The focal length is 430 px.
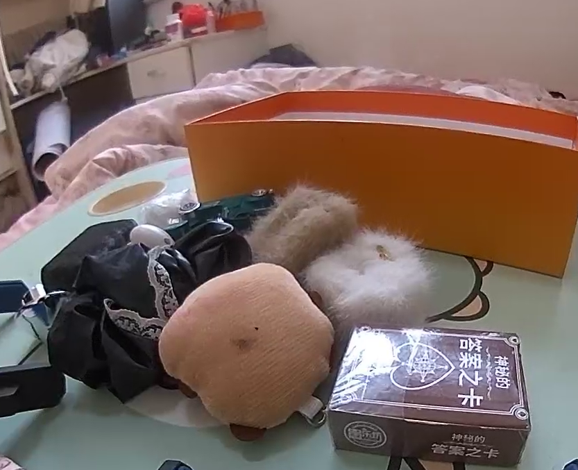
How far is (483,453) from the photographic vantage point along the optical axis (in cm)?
10.1

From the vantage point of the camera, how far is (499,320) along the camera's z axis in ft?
0.523

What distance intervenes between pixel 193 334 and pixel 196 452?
0.041 metres

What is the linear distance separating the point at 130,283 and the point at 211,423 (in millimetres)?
62

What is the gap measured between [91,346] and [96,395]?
0.083 ft

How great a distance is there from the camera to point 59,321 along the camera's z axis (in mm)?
158

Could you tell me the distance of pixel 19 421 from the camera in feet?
0.496

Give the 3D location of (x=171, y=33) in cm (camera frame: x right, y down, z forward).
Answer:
(-45.1, -74.2, 140.2)

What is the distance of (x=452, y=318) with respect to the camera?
0.541ft

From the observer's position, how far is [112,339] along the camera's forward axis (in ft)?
0.502

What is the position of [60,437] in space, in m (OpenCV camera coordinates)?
(-0.096, 0.072, 0.141)

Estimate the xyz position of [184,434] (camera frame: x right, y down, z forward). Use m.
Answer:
(-0.039, 0.067, 0.136)

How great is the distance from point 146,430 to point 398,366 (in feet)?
0.309

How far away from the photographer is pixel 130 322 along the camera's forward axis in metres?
0.156

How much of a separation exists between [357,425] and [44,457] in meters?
0.125

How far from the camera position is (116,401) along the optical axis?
0.156m

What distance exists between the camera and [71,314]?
15.7 cm

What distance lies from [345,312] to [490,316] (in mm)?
65
